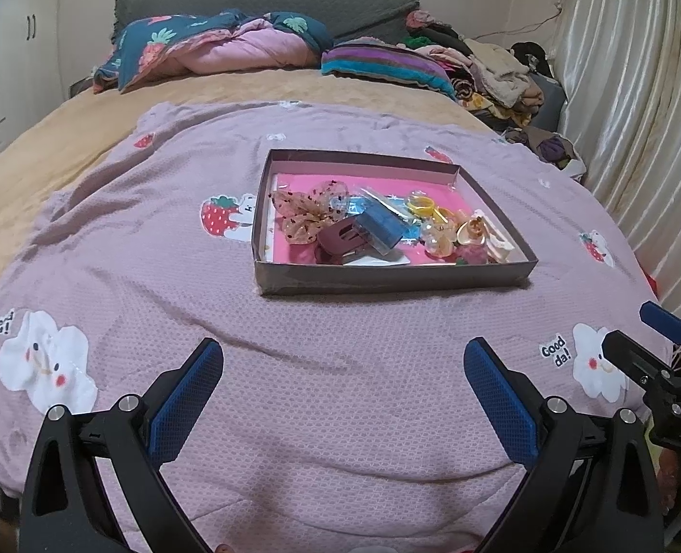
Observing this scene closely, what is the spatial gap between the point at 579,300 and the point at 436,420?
0.280m

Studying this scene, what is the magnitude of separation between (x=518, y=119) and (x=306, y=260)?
193.8 centimetres

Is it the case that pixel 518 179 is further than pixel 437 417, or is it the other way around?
pixel 518 179

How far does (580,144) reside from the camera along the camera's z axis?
4.087ft

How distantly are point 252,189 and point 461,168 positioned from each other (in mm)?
325

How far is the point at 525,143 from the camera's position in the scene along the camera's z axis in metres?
1.329

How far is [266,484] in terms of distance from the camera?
15.4 cm

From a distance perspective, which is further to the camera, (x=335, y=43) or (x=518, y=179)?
(x=335, y=43)

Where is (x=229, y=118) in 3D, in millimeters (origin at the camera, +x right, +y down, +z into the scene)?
(-229, -322, 517)

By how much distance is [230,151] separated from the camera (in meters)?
0.416

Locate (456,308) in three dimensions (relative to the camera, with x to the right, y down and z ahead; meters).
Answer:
(0.112, 0.032, 0.273)

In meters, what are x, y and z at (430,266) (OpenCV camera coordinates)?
(0.080, -0.008, 0.254)

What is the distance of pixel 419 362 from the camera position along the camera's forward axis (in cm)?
23.2

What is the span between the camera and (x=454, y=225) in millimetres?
315

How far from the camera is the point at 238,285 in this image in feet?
0.840

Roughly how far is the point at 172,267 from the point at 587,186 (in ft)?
6.216

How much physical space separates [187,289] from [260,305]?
2.77 inches

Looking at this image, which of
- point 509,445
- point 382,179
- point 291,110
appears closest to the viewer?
point 509,445

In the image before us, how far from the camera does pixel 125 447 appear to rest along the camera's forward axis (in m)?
0.048

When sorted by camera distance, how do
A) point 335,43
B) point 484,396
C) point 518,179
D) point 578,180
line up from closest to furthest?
1. point 484,396
2. point 518,179
3. point 335,43
4. point 578,180

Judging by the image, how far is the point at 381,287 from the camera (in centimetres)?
26.5

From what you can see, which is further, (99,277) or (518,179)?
(518,179)

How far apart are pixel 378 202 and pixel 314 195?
8.0cm
